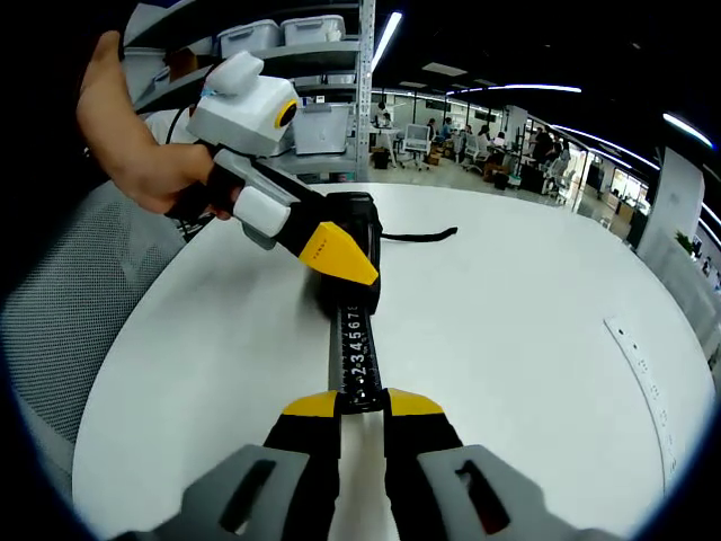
1. Looking at this photo, what's the depth of the blade at (357, 344) in millimeters? Number only.
141
2. What's the distance from my viewpoint to pixel (224, 445) in millimeters? Number only.
101
3. what's the real distance pixel (402, 160) to the blade at (357, 344)
Give it in millimeters. Number only.
4414
4. What depth does the camera see pixel (450, 221) at in millimeters? Number only.
361
5. Depth to pixel (559, 213), please. Give it in millimeters. Number only.
516
6. Work out how far pixel (402, 160) is from the camera's viewpoint. Give it in millimeters. Number only.
3917
7. What's the z-distance of pixel (355, 353) from the camera in millimeters? Number only.
135
8. From the camera, how far is pixel (329, 330) in millimeters? Number only.
184
